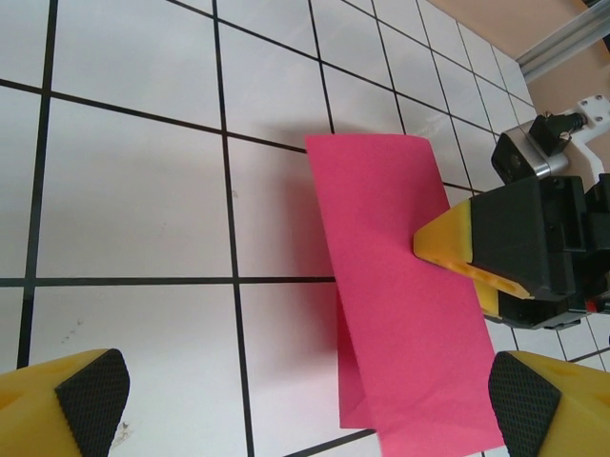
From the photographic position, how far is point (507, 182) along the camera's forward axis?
0.26 metres

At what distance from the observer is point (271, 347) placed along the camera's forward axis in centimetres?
22.1

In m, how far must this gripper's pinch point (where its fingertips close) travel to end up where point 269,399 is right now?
0.13

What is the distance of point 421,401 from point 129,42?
0.27 m

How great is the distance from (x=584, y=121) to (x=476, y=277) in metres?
0.12

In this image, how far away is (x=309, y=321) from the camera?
9.54 inches

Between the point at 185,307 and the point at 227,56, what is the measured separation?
184mm

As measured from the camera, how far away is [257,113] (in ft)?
0.90

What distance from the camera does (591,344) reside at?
0.48 meters

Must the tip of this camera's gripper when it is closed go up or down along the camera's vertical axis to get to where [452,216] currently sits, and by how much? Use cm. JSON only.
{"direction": "up", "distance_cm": 4.2}

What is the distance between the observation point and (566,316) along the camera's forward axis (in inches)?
7.81

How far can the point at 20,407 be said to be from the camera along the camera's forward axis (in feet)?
0.22

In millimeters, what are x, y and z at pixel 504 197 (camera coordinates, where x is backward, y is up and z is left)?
(-186, 16, -100)

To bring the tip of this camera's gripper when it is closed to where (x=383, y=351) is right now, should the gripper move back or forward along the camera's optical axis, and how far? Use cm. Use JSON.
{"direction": "forward", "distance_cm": 9.3}

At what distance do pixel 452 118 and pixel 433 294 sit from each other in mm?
317

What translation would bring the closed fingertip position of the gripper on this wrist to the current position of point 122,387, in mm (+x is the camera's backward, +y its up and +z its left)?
(0, -5, 47)

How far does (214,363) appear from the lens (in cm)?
19.9

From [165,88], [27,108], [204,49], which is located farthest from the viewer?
[204,49]

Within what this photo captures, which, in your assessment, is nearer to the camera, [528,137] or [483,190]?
[528,137]

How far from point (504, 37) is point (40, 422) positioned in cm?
81.4

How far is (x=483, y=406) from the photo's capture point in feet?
0.64

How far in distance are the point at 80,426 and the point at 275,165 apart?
21.2cm

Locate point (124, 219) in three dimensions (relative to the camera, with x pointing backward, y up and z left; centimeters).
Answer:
(-19.7, 0.6, 9.4)

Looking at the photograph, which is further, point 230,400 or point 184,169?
point 184,169

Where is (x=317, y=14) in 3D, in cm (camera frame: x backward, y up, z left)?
(-36.0, 20.8, -1.4)

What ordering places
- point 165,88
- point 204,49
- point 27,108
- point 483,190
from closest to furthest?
point 27,108 < point 165,88 < point 204,49 < point 483,190

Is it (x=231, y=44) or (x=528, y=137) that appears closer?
(x=528, y=137)
